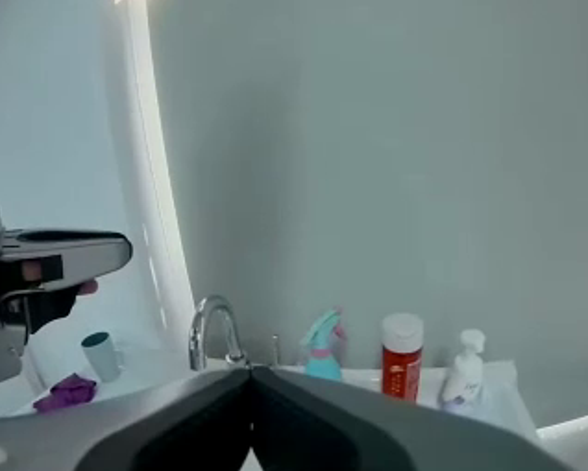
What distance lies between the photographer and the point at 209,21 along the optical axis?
555 mm

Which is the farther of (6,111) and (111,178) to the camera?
(6,111)

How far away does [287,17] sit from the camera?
520 mm

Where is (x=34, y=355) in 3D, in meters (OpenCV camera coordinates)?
(-1.163, 0.567, 0.893)

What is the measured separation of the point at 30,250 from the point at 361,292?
0.610 metres

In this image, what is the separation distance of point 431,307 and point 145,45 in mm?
966

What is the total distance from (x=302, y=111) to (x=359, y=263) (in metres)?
0.353

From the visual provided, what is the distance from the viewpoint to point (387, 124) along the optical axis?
53.8 centimetres

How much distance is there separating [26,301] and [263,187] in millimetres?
514

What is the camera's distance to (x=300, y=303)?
68.0 cm

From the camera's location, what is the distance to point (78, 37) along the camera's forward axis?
1.616 ft

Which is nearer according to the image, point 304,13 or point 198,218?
point 304,13

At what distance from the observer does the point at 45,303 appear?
0.621 feet

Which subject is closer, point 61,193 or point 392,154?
point 392,154

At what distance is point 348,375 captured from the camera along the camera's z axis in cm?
54.6

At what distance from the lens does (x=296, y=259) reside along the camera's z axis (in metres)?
0.655

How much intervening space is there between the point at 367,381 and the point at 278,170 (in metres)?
0.482

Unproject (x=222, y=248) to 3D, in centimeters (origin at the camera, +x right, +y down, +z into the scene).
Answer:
(-18.1, 3.4, 69.5)

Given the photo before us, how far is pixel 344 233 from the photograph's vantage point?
2.012 feet

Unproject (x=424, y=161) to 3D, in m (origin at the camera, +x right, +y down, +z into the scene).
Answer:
(0.265, -0.147, 0.539)

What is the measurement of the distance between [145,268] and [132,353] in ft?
0.888
